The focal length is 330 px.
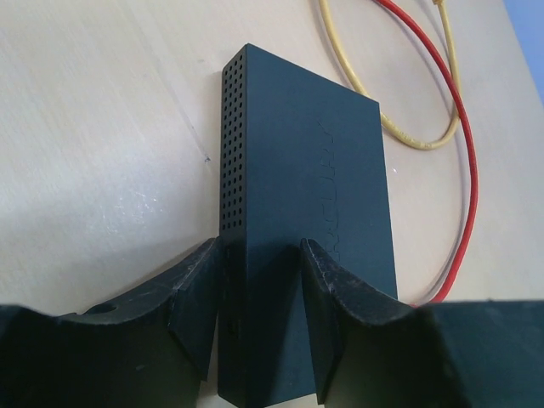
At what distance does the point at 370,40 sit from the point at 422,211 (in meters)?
0.141

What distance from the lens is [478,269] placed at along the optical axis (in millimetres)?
298

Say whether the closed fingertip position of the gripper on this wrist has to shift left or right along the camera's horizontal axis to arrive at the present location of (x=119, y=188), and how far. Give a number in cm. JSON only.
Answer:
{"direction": "left", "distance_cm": 5.6}

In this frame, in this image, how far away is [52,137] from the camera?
0.400 ft

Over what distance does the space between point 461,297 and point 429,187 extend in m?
0.094

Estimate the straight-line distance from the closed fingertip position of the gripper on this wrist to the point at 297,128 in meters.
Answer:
0.058

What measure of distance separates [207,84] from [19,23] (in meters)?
0.075

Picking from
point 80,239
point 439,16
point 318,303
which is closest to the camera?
point 318,303

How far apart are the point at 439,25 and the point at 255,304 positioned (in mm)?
368

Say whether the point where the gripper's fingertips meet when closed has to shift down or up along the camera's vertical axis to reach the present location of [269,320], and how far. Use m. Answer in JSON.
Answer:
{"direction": "down", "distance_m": 0.028}

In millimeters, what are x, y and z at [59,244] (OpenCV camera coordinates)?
(-76, 13, 117)

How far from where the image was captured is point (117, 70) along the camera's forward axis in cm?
14.1

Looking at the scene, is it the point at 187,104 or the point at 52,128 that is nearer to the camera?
the point at 52,128

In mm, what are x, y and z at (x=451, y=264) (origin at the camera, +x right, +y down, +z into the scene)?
(146, 46, 271)

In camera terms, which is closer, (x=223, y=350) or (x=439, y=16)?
(x=223, y=350)

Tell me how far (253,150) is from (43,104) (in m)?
0.081

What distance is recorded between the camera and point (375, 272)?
0.174 m

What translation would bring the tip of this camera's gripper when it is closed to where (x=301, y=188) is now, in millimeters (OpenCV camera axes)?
(18, -26, 4)

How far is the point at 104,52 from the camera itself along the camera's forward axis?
13.9cm

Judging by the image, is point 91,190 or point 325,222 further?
point 325,222

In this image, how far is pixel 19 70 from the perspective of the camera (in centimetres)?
12.0

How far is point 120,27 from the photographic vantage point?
145 millimetres

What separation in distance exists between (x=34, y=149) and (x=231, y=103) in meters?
0.083

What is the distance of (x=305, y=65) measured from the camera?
211 mm

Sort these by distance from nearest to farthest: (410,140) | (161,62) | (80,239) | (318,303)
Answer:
1. (318,303)
2. (80,239)
3. (161,62)
4. (410,140)

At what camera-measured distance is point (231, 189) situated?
0.486 feet

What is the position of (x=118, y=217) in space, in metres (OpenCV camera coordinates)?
(-0.061, 0.003, 0.130)
